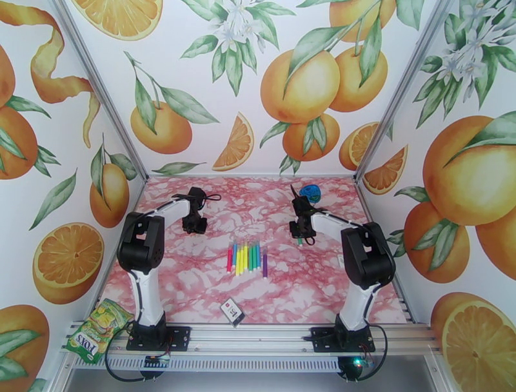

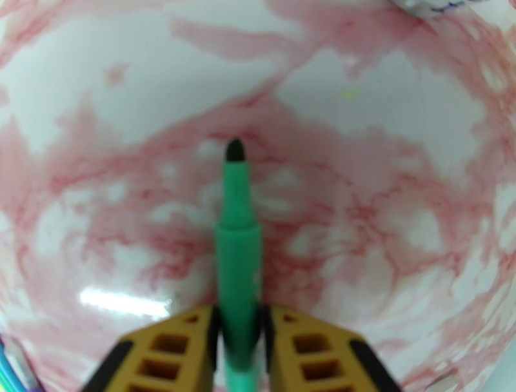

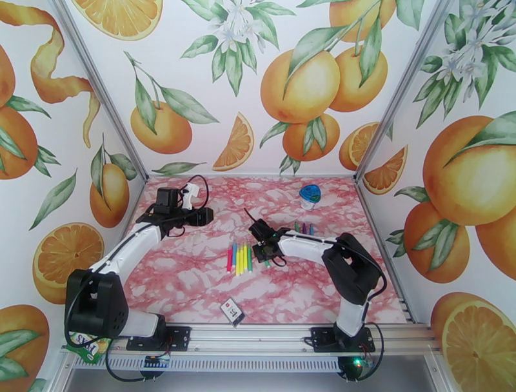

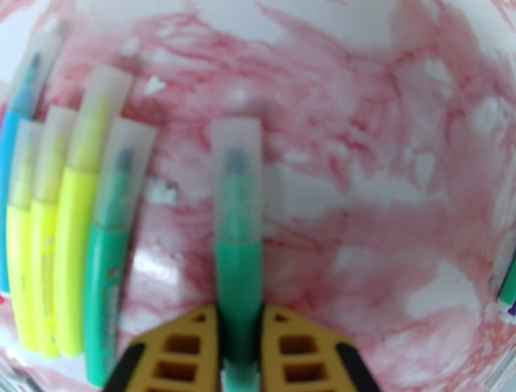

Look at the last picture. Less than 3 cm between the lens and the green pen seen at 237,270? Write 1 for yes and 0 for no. 0
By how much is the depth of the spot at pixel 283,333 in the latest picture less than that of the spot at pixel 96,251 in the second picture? 2.3 cm
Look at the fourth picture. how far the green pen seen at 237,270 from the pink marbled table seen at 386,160 roughly 6.3 cm
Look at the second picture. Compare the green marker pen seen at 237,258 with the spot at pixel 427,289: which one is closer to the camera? the green marker pen seen at 237,258
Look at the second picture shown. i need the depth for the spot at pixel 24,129 roughly 8.3 cm
